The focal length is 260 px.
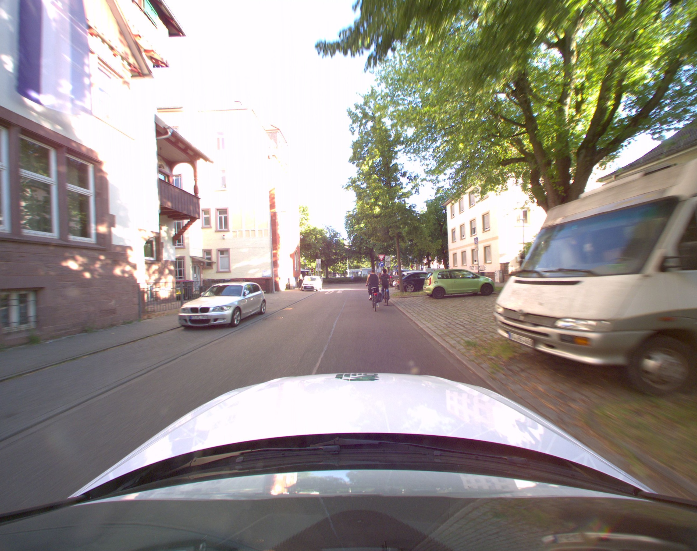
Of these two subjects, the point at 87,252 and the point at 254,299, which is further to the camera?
the point at 254,299

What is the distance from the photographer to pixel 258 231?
2554 cm

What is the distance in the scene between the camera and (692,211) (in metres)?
2.80

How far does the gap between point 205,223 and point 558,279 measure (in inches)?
1176

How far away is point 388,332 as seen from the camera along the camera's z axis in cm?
694

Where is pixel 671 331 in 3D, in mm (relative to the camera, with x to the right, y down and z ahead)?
(3701, 660, 3032)

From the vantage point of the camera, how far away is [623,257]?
3015 mm

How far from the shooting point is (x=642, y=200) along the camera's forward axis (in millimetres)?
3070

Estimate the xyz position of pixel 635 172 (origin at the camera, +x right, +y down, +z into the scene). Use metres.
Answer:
(3.94, -1.40, 3.64)

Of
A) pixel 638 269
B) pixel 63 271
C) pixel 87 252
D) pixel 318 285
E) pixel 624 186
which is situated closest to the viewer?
pixel 638 269

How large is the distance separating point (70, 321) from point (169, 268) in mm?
9399

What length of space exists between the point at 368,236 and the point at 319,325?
9.58 meters

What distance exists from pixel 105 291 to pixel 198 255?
61.3 feet

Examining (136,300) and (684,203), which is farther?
(136,300)

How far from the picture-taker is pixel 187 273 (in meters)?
23.6

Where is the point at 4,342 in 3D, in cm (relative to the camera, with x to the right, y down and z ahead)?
(-756, 148, 565)

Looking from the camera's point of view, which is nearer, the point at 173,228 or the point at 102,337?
the point at 102,337

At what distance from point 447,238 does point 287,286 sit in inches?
909

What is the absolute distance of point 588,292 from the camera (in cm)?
303

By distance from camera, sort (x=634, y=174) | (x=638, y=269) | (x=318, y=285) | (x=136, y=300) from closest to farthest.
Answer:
(x=638, y=269), (x=634, y=174), (x=136, y=300), (x=318, y=285)

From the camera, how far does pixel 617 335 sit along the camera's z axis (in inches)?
111

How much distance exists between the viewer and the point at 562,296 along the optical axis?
129 inches

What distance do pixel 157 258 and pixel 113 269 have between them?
7517 mm
